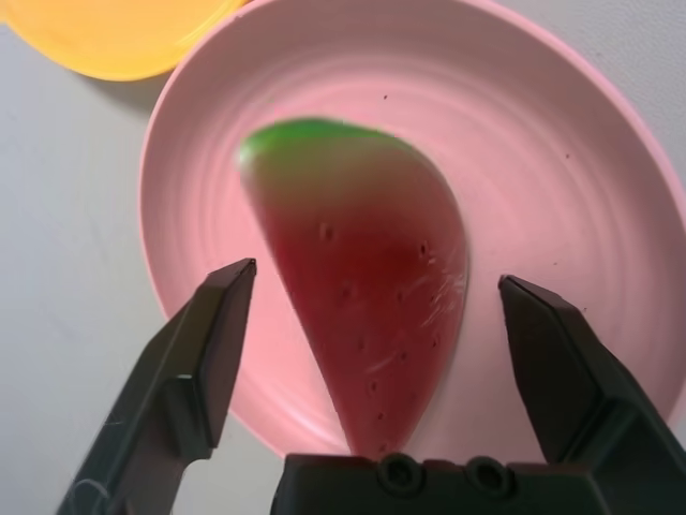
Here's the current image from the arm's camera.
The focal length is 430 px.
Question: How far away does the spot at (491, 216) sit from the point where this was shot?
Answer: 5.1 inches

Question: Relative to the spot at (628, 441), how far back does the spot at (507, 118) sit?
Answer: 1.7 inches

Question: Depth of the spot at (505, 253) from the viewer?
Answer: 5.2 inches

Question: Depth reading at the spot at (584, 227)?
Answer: 4.6 inches

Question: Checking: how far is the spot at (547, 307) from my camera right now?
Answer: 3.9 inches

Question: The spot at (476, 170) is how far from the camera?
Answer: 5.0 inches

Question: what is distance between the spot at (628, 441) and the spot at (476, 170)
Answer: 3.1 inches

